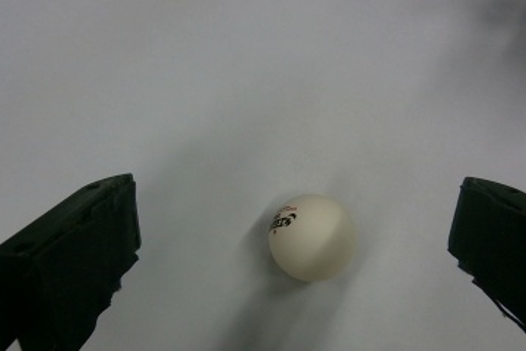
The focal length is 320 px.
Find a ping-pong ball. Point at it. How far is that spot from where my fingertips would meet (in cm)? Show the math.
Where the fingertips would meet: pixel (291, 196), depth ≈ 11.4 cm
Ping-pong ball: pixel (313, 234), depth ≈ 13.3 cm
Forward = object depth − fingertip depth = 13.3 − 11.4 = 1.9 cm
Right of the fingertips ≈ 1.1 cm
Down from the fingertips ≈ 1.7 cm
Straight-line distance = √(forward² + right² + down²) = √(1.9² + 1.1² + 1.7²) = 2.8 cm
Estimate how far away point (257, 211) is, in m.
0.175
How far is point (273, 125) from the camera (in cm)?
20.0
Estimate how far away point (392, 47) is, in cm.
23.6
